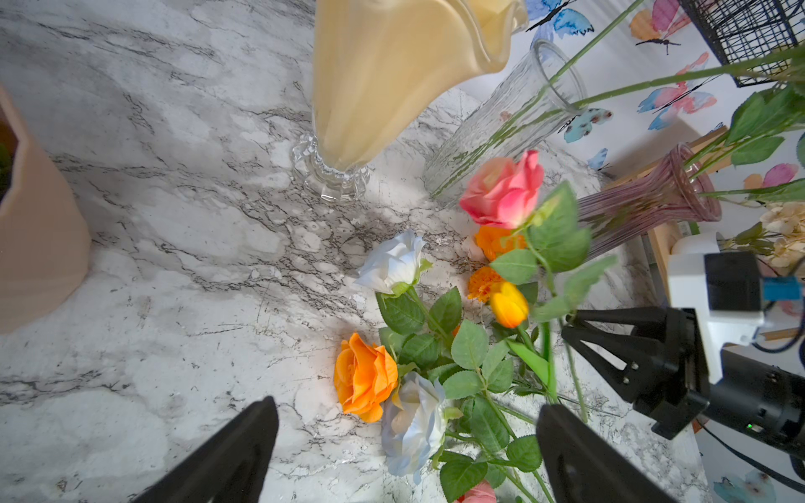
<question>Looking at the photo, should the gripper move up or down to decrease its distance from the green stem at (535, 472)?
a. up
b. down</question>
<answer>b</answer>
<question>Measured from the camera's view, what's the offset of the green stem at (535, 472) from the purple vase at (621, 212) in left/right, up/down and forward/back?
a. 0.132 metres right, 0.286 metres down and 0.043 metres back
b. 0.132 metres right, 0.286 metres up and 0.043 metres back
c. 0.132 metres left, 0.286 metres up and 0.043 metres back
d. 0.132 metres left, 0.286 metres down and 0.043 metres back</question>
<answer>d</answer>
